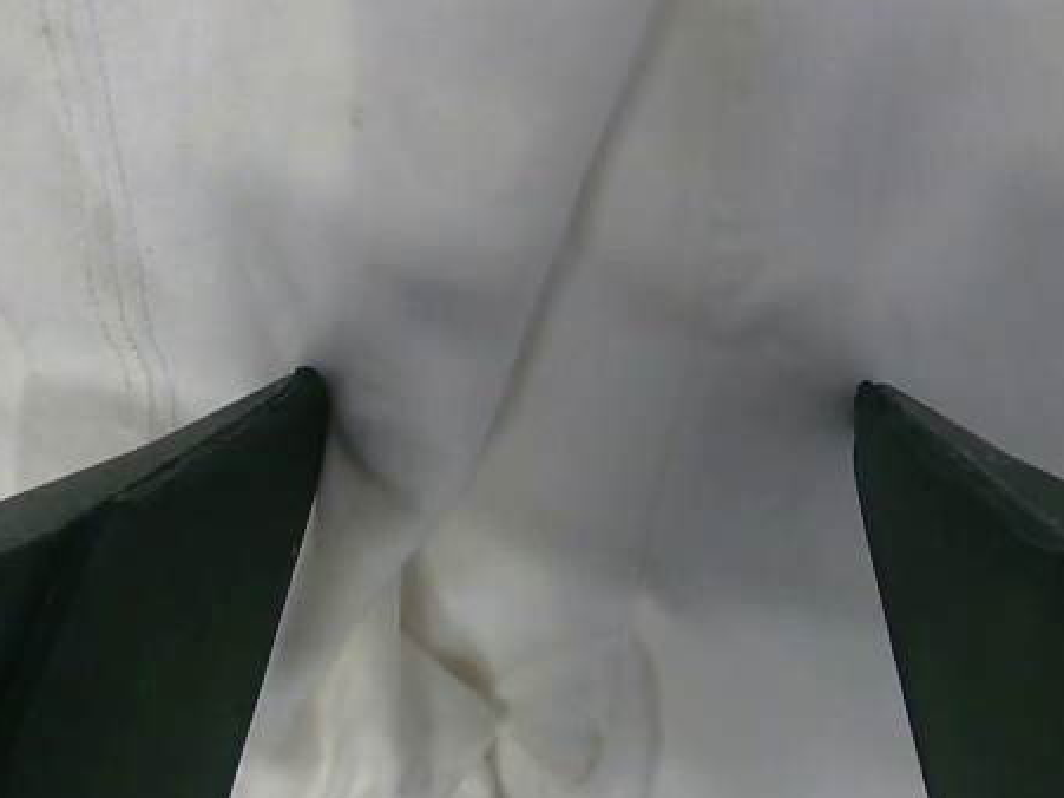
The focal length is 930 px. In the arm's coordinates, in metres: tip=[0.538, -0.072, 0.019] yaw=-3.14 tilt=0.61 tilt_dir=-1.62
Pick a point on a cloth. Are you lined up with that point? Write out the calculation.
Cloth: at (609, 88)
Going straight down, the gripper lands at: (587, 398)
Gap right in the picture ≈ 0.003 m
Gap up in the picture ≈ 0.049 m
Picture right, in the arm's axes = (cos(yaw), sin(yaw)) = (cos(-3.14), sin(-3.14)) = (-1.000, -0.002)
Picture up, in the arm's axes = (-sin(yaw), cos(yaw)) = (0.002, -1.000)
Move = gap right × picture right + gap up × picture up = 0.003 × (-1.000, -0.002) + 0.049 × (0.002, -1.000) = (-0.003, -0.049) m
Goal = tip + move = (0.538, -0.072) + (-0.003, -0.049) = (0.535, -0.121) m
Length of the move = √((-0.003)² + (-0.049)²) = 0.049 m
Lined up (within 0.02 m)? 0.049 ≥ 0.02, so no
